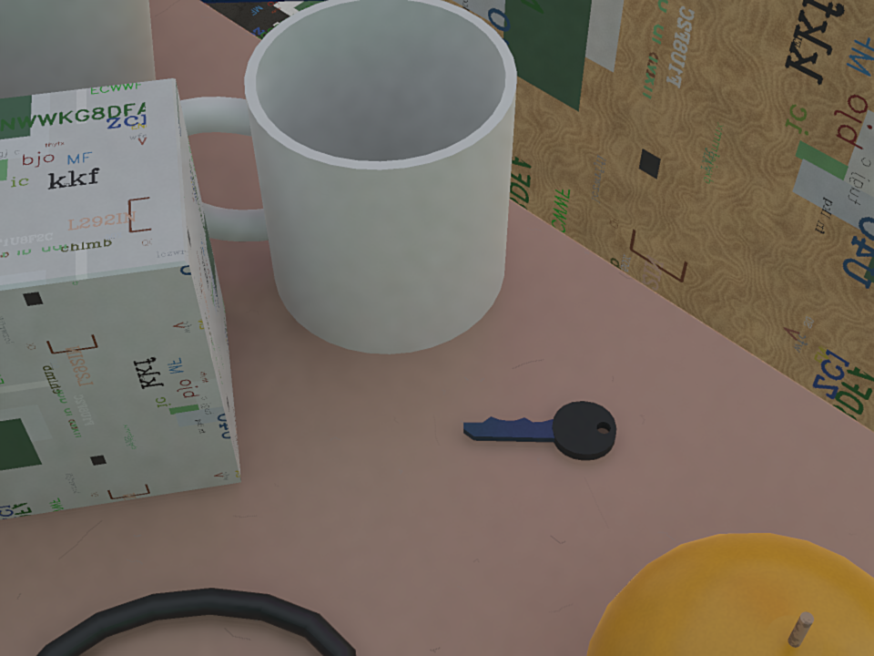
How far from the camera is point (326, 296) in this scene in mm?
350

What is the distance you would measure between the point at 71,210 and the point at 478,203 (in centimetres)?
11.0

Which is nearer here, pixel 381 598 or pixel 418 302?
pixel 381 598

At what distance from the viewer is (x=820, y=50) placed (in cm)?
68.8

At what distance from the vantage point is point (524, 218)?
1.311 ft

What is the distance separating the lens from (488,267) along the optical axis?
35.8 centimetres

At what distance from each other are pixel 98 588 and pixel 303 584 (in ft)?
0.175

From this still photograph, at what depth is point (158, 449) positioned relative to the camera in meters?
0.316

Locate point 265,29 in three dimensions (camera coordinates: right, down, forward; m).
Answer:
(-0.278, -0.483, 1.960)

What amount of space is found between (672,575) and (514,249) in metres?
0.160

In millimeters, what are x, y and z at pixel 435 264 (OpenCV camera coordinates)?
(0, -18, 337)

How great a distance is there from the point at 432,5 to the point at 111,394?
0.471 feet

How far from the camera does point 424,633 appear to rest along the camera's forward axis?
1.011 ft

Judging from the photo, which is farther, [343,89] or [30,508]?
[343,89]

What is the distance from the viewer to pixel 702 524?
0.328 m

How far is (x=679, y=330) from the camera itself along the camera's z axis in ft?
1.213
